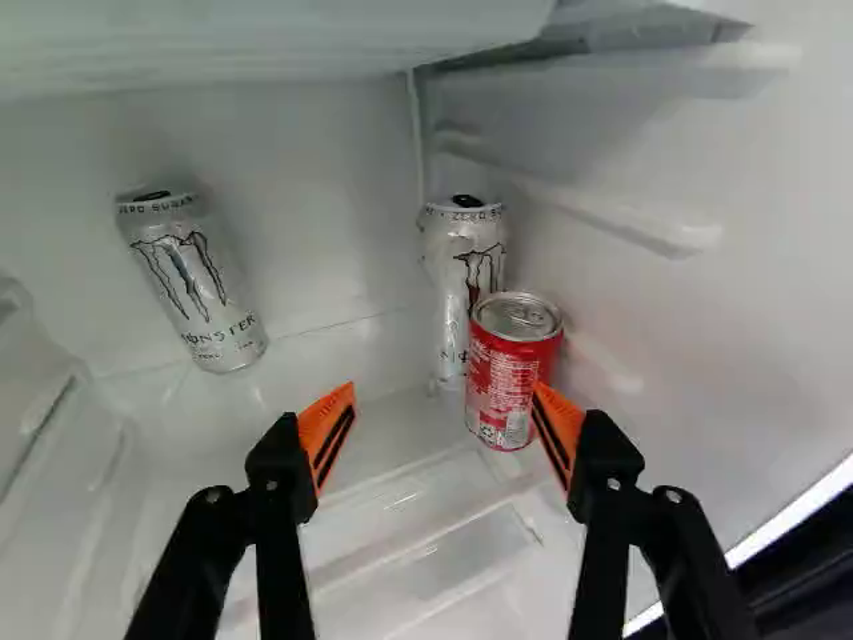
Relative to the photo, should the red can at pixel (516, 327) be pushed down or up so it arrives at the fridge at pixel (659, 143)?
up
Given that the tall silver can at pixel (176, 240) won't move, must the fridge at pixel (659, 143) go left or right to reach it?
left
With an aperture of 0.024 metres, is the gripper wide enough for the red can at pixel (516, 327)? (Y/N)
N
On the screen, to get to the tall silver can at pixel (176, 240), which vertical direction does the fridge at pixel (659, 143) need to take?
down
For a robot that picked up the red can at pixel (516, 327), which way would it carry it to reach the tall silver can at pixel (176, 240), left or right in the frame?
left
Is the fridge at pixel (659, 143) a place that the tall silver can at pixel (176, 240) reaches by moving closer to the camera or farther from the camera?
closer
